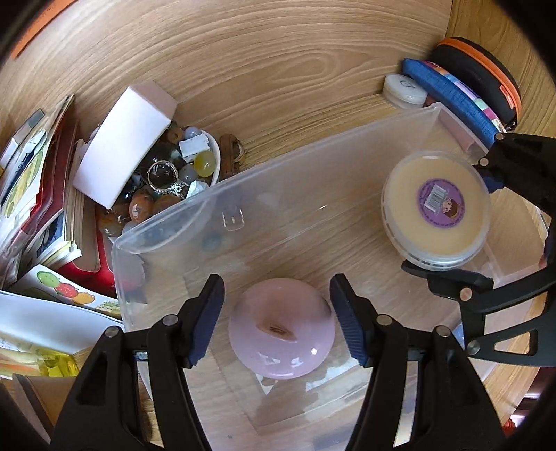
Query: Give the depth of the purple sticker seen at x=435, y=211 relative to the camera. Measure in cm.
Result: Roughly 9.0 cm from the viewpoint.
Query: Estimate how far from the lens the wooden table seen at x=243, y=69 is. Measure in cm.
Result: I'd estimate 14.9 cm.
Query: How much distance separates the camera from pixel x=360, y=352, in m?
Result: Its depth is about 0.066 m.
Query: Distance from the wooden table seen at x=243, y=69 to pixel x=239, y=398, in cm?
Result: That's roughly 26.3 cm.
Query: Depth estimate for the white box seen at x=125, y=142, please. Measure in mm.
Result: That's 85 mm.
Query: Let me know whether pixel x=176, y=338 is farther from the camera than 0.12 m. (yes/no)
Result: No
